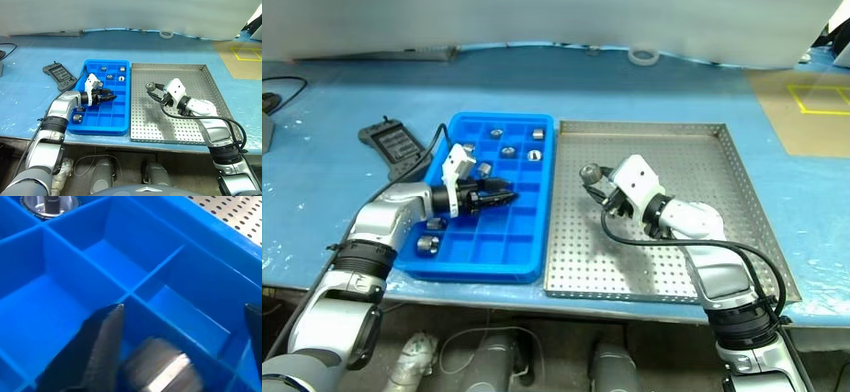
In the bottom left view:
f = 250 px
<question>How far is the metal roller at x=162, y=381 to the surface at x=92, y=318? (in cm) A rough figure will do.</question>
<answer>4</answer>
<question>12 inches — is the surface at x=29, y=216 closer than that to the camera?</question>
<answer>Yes</answer>
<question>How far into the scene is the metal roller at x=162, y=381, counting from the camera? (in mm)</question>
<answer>101</answer>
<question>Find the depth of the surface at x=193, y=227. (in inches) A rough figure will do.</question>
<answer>5</answer>
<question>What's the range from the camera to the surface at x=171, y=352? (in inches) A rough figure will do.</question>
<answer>4</answer>
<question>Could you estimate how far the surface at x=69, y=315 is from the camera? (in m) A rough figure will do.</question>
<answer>0.14</answer>
